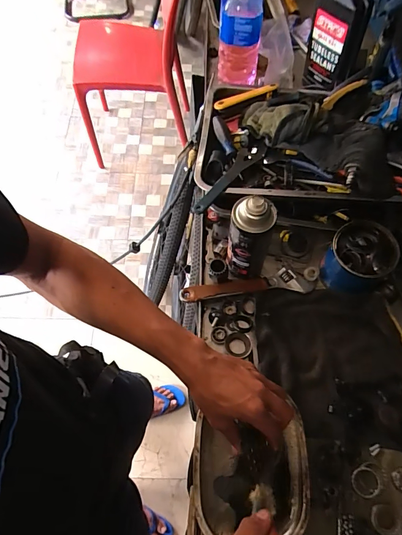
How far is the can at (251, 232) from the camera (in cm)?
54.6
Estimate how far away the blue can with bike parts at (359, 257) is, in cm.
58.3
